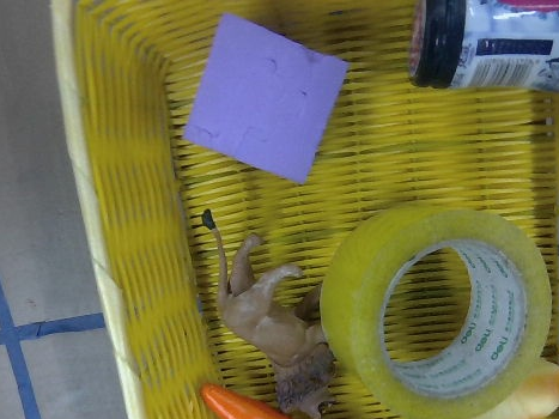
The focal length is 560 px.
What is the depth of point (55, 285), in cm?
34.6
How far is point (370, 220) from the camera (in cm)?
30.1
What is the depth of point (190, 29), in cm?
28.8
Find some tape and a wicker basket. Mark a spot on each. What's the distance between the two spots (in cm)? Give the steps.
Tape: pixel (450, 386), depth ~ 28.8 cm
Wicker basket: pixel (554, 162), depth ~ 31.0 cm
Offset in the image plane ~ 13.8 cm
Depth offset = 31.0 - 28.8 = 2.2 cm
Distance = sqrt(offset in the image plane**2 + depth offset**2) = sqrt(13.8**2 + 2.2**2) = 14.0 cm
